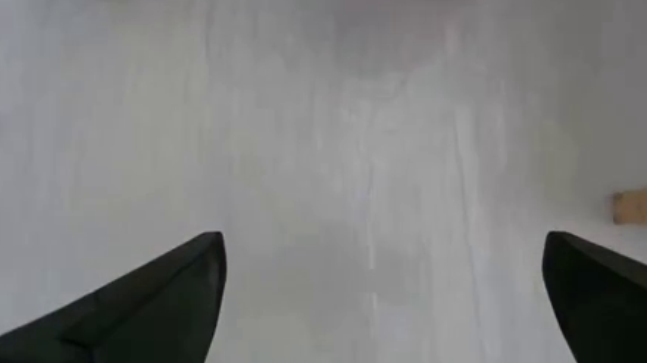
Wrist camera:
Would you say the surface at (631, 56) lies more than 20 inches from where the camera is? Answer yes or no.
no
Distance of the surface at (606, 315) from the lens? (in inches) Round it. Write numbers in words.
three inches
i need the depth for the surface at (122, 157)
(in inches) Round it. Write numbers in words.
twelve inches
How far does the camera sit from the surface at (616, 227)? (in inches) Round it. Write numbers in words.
eleven inches
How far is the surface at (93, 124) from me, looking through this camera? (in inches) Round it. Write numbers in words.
twelve inches
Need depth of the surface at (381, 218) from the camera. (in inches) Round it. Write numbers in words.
eleven inches
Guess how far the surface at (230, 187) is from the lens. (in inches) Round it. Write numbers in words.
eleven inches
